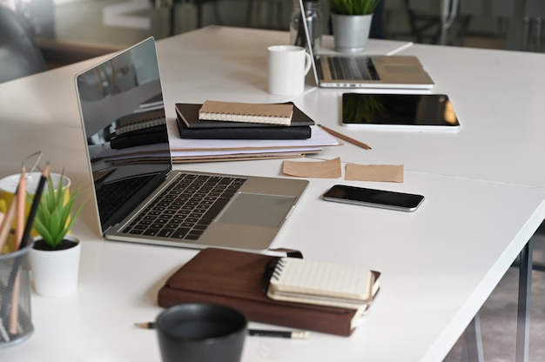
additional distance the black notebook at (240, 128) beyond the laptop keyboard at (185, 207) (m)	0.25
d(the wooden pencil at (17, 243), the laptop keyboard at (185, 207)) (m)	0.35
distant one of the wooden pencil at (17, 243), the open laptop at (151, 173)	open laptop
the black notebook at (240, 128)–the open laptop at (151, 173) distance (m)	0.23
point (190, 186) distance from viewpoint (m)	1.55
point (520, 209) camera distance (m)	1.51
more remote of point (453, 230) and point (237, 127)	point (237, 127)
